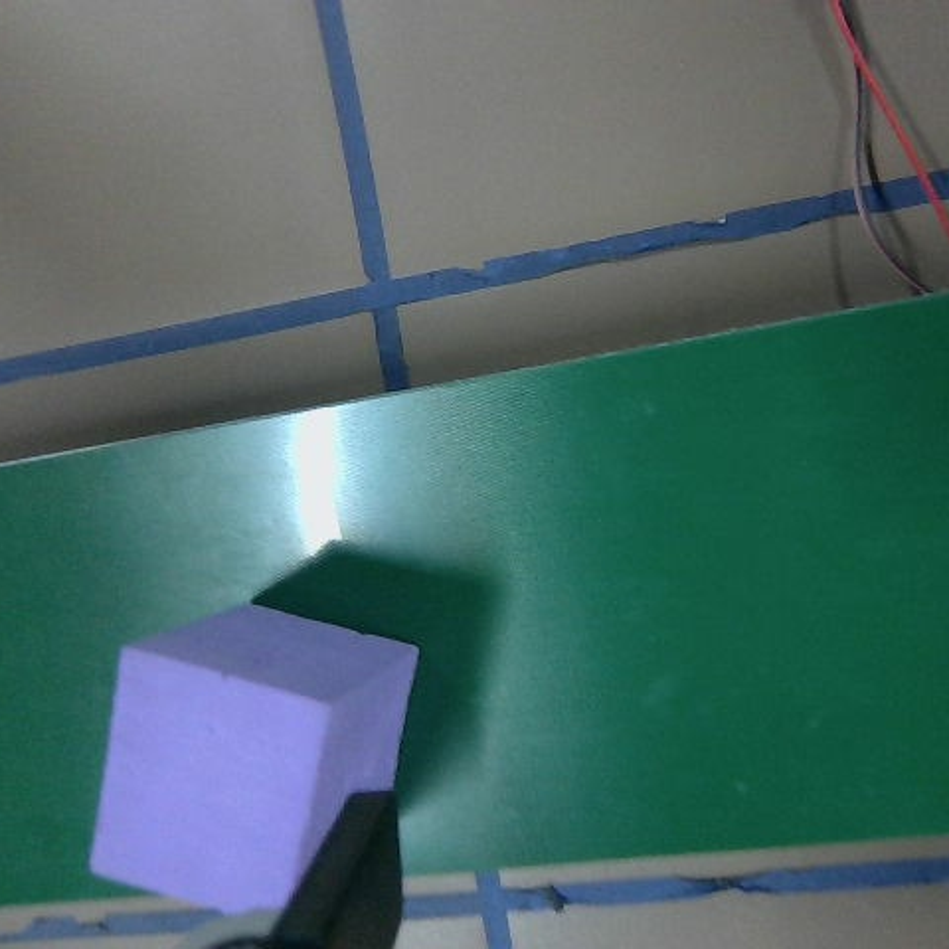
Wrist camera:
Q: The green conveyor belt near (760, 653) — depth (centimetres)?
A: Approx. 26 cm.
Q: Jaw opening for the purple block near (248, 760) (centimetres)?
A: Approx. 8 cm.
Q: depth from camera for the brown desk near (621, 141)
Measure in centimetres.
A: Approx. 33 cm.
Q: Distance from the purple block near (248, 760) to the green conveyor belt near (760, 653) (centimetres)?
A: Approx. 14 cm.
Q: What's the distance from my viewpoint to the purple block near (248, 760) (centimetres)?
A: Approx. 24 cm.
